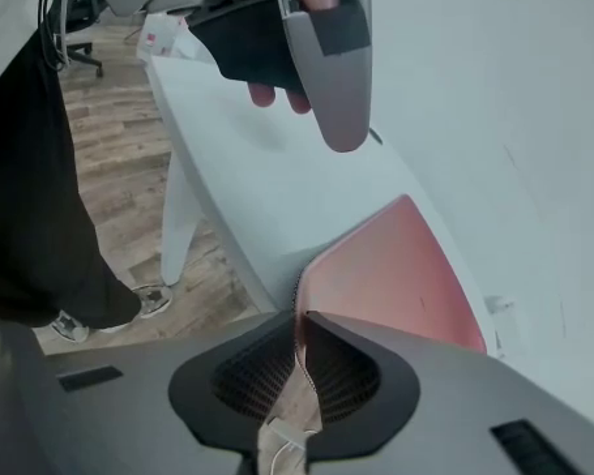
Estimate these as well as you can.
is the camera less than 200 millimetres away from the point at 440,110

No

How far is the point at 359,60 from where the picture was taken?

Roughly 5.5 centimetres

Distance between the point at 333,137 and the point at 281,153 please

Roughly 10.5 centimetres

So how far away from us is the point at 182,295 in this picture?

Roughly 69.6 centimetres

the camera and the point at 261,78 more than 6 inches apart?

No

